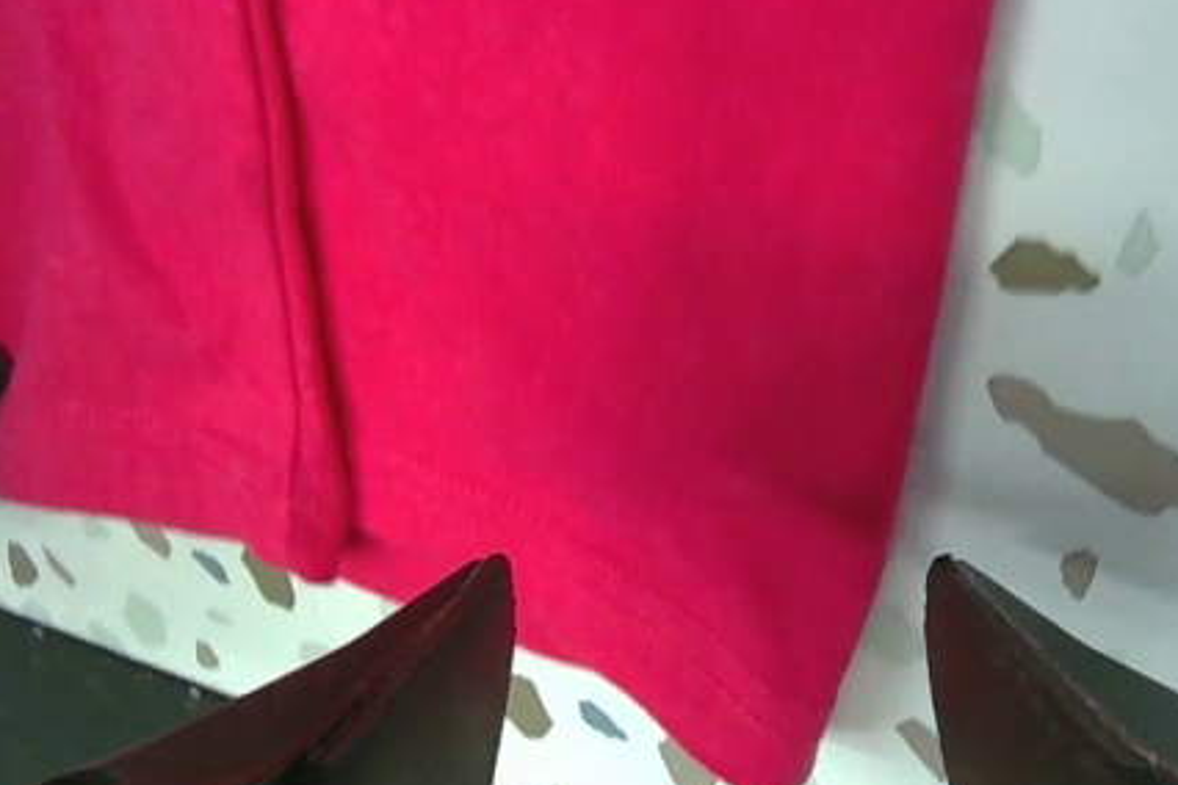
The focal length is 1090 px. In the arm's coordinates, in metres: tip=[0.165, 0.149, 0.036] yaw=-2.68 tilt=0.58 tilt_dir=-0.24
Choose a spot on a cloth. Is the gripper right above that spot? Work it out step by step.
Cloth: pixel (438, 158)
Going straight down, the gripper lands at: (776, 506)
Gap right in the image ≈ -0.057 m
Gap up in the image ≈ 0.046 m
Image right, in the arm's axes = (cos(yaw), sin(yaw)) = (cos(-2.68), sin(-2.68)) = (-0.895, -0.445)
Image up, in the arm's axes = (-sin(yaw), cos(yaw)) = (0.445, -0.895)
Move = gap right × image right + gap up × image up = -0.057 × (-0.895, -0.445) + 0.046 × (0.445, -0.895) = (0.071, -0.016) m
Goal = tip + move = (0.165, 0.149) + (0.071, -0.016) = (0.236, 0.133) m
Distance to move = √(0.071² + (-0.016)²) = 0.073 m
Lined up (within 0.02 m)? 0.073 ≥ 0.02, so no
